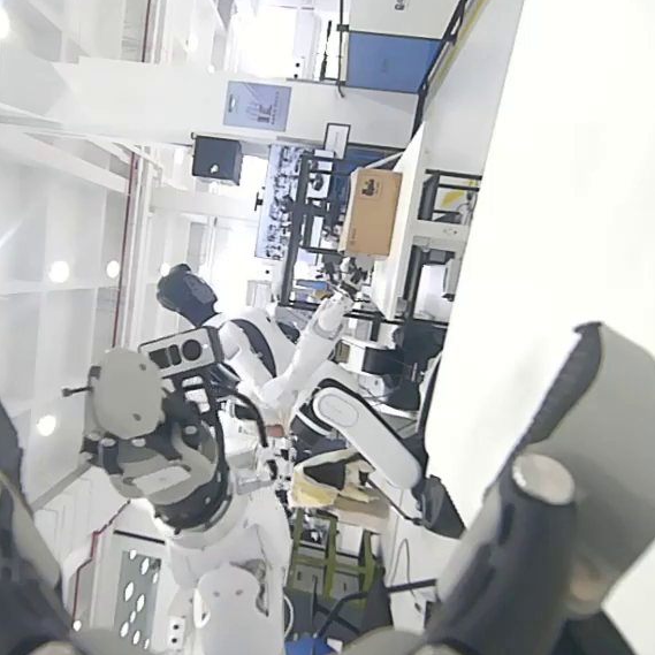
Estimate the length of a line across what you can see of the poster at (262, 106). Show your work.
Physical span ≈ 63.8 cm
Opposite edges: (226, 103), (288, 109)
Span in pixels = √((288 - 226)² + (109 - 103)²) = 62 px
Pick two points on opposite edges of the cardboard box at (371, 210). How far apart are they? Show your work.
Physical span ≈ 28.8 cm
Opposite edges: (364, 256), (378, 167)
Span in pixels = √((378 - 364)² + (256 - 167)²) = 90 px
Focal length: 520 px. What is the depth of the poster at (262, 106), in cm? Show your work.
Distance from the camera = focal length · physical span / span in pixels = 520 · 63.8 / 62 = 535.1 cm
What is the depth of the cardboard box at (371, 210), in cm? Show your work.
Distance from the camera = focal length · physical span / span in pixels = 520 · 28.8 / 90 = 166.4 cm
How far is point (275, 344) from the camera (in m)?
2.001
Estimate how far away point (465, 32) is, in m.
3.470
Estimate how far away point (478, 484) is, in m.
0.488
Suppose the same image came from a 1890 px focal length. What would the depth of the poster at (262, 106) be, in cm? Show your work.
Distance from the camera = focal length · physical span / span in pixels = 1890 · 63.8 / 62 = 1944.9 cm
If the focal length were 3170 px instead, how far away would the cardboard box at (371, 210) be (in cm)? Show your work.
Distance from the camera = focal length · physical span / span in pixels = 3170 · 28.8 / 90 = 1014.4 cm
